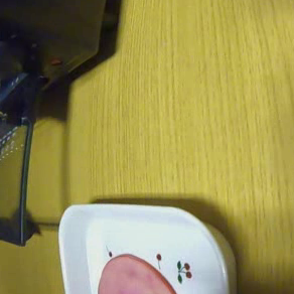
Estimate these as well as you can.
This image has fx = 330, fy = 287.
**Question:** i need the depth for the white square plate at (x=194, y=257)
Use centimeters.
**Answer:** 15.1

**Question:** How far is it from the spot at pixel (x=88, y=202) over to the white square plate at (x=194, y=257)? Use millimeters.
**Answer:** 111

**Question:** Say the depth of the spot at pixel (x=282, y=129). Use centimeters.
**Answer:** 12.8

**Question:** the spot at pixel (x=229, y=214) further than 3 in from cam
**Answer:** yes

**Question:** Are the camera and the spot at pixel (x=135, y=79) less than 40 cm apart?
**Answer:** yes

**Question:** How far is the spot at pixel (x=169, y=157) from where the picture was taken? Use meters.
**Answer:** 0.176

